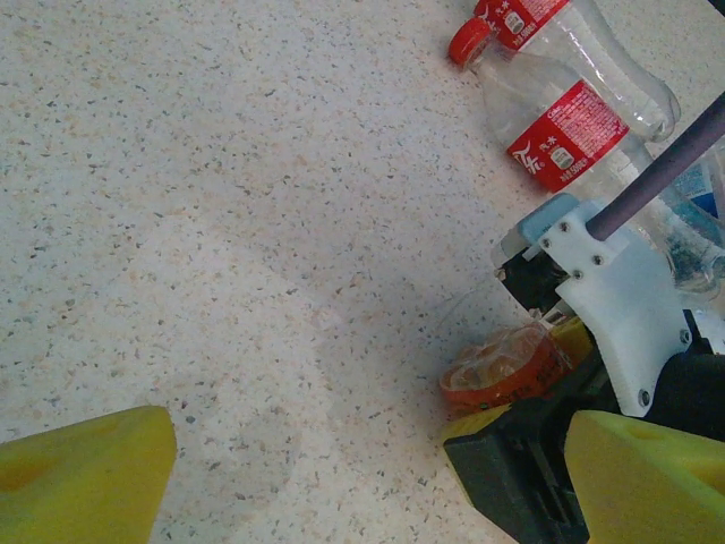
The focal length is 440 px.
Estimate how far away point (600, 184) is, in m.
0.285
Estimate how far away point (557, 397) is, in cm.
16.6
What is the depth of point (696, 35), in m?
0.469
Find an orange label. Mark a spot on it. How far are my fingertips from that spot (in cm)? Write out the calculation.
Where the fingertips would meet: pixel (368, 433), depth ≈ 9.3 cm
Orange label: pixel (580, 129), depth ≈ 27.5 cm
Forward = object depth − fingertip depth = 27.5 − 9.3 = 18.2 cm
Right of the fingertips ≈ 13.6 cm
Down from the fingertips ≈ -12.3 cm
Straight-line distance = √(forward² + right² + down²) = √(18.2² + 13.6² + (-12.3)²) = 25.8 cm
